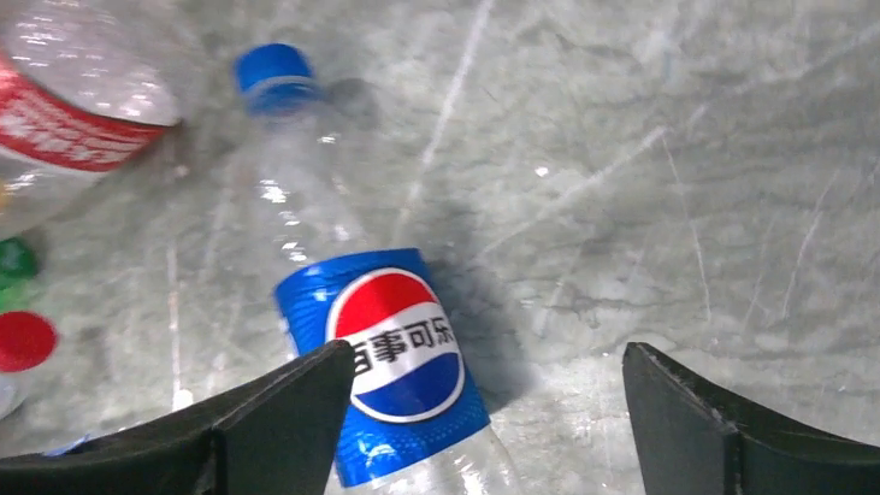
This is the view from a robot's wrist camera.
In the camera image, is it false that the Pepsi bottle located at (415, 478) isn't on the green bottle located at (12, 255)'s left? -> no
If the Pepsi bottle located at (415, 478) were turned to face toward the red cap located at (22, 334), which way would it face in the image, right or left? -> left
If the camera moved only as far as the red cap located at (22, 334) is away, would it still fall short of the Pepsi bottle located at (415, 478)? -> no
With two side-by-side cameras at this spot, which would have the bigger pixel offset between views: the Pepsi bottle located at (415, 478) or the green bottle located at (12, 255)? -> the Pepsi bottle
